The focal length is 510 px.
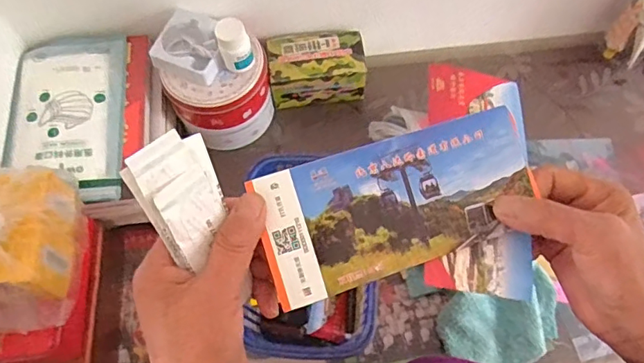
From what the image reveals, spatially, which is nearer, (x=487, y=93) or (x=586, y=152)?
(x=487, y=93)

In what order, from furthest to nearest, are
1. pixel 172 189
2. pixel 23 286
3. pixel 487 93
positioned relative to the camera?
pixel 23 286 > pixel 487 93 > pixel 172 189

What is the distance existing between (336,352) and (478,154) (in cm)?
29.6

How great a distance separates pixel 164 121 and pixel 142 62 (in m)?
0.080

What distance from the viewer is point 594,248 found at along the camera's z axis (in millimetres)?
296

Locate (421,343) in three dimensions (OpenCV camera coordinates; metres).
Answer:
(0.121, 0.197, 0.624)

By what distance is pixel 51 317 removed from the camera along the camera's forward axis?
1.627 feet

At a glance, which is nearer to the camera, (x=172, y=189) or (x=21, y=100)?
(x=172, y=189)

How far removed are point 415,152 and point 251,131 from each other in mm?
424

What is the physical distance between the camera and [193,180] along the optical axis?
0.887 ft

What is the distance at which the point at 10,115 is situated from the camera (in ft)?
2.033

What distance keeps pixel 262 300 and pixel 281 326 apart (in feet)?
1.087

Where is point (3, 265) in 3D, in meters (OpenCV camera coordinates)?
(-0.287, 0.076, 0.463)

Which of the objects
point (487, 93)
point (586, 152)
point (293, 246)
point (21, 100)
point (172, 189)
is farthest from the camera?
point (586, 152)

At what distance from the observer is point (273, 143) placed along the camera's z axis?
2.433 feet

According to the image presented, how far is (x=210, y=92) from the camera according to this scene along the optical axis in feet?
2.064

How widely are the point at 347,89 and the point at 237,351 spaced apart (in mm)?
515

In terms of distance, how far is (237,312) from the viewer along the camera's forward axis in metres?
0.268

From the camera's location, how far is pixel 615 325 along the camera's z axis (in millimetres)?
307

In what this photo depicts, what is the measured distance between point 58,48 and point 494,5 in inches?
26.65

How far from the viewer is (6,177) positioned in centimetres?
50.9

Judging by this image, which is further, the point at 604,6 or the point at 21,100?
the point at 604,6

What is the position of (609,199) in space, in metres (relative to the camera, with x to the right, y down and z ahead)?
(0.175, 0.011, 0.313)
